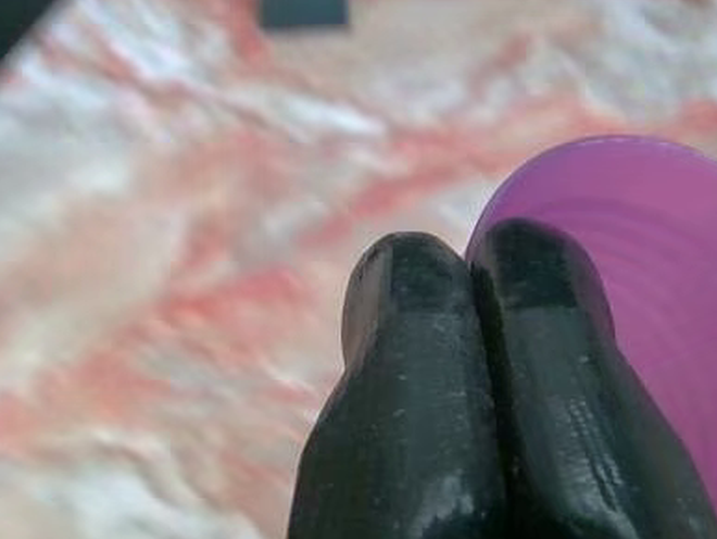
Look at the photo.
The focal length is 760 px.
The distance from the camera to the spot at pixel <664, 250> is 140 millimeters.
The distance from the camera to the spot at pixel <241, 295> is 333 millimeters.
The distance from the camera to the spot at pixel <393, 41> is 523 millimeters.
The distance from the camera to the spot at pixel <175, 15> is 563 millimeters.
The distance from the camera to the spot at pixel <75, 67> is 500 millimeters.
